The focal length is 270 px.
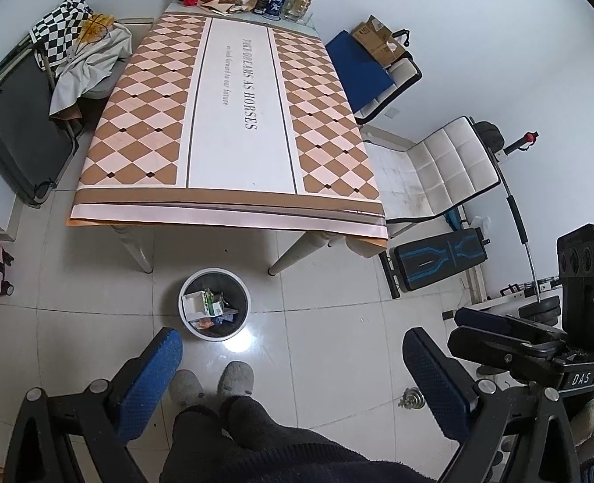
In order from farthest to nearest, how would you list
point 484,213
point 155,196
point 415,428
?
point 484,213
point 415,428
point 155,196

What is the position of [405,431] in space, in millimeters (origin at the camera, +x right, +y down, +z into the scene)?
(647, 1108, 1181)

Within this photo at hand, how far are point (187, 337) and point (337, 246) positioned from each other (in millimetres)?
881

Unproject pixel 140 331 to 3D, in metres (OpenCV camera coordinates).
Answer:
(-0.626, 0.360, 0.900)

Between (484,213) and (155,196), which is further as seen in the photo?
(484,213)

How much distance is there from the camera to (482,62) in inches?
45.72

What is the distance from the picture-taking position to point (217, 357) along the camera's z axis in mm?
986

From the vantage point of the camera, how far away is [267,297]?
117.6 cm

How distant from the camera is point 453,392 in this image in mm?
78

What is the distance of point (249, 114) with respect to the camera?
0.575 meters

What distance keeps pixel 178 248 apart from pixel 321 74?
2.976 ft

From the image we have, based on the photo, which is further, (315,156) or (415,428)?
(415,428)

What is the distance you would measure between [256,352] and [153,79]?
1053mm

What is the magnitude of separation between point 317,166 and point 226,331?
617 millimetres

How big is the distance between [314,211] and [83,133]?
58.87 inches

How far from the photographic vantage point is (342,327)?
4.146 feet

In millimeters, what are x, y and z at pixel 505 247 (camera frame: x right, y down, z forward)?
(1597, 42, 1589)

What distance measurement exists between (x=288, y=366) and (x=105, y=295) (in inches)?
33.36

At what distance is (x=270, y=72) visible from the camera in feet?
2.210

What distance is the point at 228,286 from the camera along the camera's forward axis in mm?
948

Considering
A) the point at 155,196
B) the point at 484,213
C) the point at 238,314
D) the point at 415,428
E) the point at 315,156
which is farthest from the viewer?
the point at 484,213

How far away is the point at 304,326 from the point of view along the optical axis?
118.8 cm

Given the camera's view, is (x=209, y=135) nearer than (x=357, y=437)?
Yes
